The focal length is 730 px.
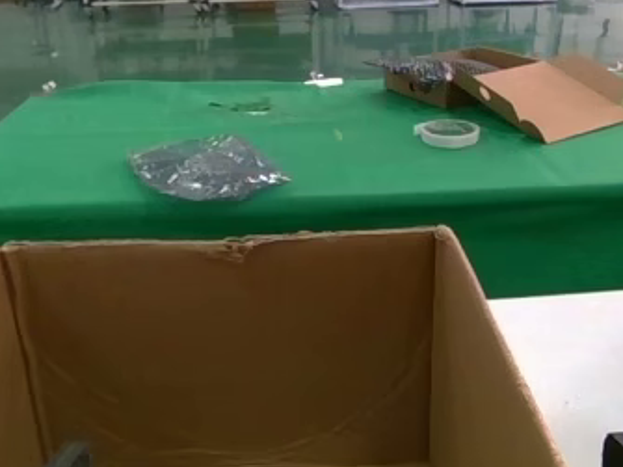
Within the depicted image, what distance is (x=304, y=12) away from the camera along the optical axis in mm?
6339

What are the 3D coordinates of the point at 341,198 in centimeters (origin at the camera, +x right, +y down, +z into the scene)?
(3.6, -4.4, 88.3)

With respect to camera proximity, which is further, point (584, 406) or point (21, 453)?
point (584, 406)

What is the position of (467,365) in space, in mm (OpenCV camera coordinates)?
(72, 60, 342)

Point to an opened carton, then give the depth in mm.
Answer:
(532, 92), 1134 mm

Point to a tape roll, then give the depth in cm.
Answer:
(447,133), 107.1 cm

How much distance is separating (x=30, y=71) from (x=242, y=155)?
13.836 ft

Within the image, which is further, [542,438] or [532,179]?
[532,179]

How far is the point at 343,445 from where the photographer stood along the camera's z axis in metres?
0.448

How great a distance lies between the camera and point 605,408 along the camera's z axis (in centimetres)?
50.3

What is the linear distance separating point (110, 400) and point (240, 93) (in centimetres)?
94.3

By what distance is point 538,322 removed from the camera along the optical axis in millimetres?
594

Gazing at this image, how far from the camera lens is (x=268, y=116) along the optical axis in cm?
117.6

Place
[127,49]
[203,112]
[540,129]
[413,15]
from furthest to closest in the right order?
[413,15]
[127,49]
[203,112]
[540,129]

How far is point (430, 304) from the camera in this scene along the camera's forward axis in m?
0.406

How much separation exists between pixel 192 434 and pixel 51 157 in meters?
0.682

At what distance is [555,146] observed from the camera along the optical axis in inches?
40.35

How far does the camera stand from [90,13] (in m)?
6.438

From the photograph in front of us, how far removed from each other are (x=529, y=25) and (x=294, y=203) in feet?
16.901
